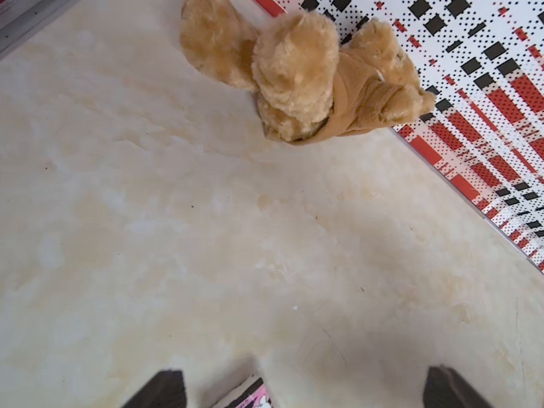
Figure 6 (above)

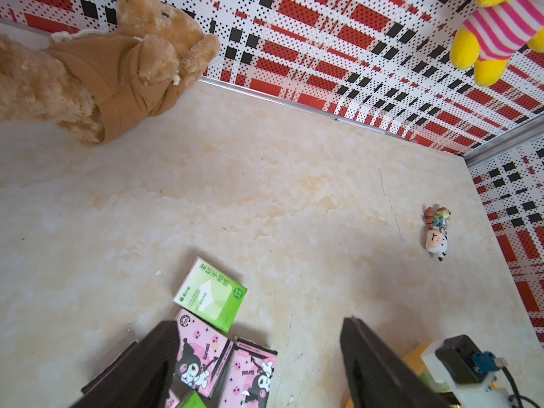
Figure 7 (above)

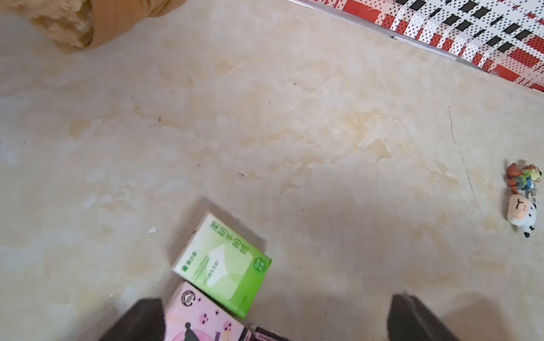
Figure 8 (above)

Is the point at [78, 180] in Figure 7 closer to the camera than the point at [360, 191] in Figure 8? yes
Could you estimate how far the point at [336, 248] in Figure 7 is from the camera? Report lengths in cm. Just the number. 40.4
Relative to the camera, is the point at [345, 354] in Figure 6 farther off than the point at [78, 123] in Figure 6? yes
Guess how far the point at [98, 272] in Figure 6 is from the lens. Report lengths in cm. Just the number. 27.8
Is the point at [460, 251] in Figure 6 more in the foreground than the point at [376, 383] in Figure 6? no
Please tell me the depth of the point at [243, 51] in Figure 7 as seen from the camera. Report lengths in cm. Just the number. 42.3
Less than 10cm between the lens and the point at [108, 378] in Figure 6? no
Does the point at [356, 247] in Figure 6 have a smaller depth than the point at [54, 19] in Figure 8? no
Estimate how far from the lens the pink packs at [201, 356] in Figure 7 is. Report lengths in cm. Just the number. 24.4
